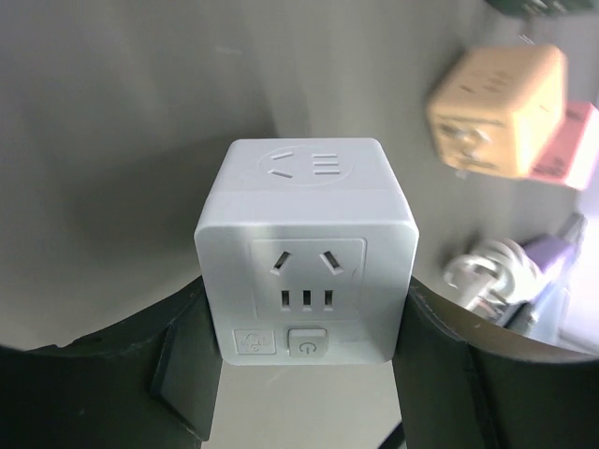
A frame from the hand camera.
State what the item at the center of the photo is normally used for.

Supplying power to electrical plugs

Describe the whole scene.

Two dark gripper fingers hold a white cube-shaped power socket above a plain gray surface. Blurry items lie along the right side, including a tan-orange block, something pink, and a white object near a purple one. A bit of something dark green shows at the top right.

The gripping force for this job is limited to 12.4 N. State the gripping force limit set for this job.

The gripping force limit is 12.4 N.

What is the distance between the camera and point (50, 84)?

Somewhere near 11 cm.

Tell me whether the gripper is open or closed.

Closed around an object

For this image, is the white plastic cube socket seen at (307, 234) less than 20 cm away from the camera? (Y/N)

Y.

